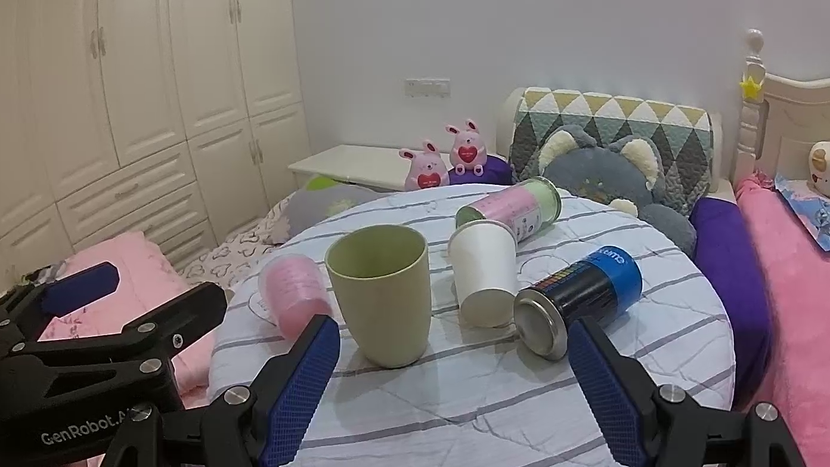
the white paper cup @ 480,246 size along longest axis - 0.102 meters
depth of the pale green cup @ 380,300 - 0.243 meters
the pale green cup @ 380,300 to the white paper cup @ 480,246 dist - 0.124 meters
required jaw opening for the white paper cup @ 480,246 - 0.056 meters
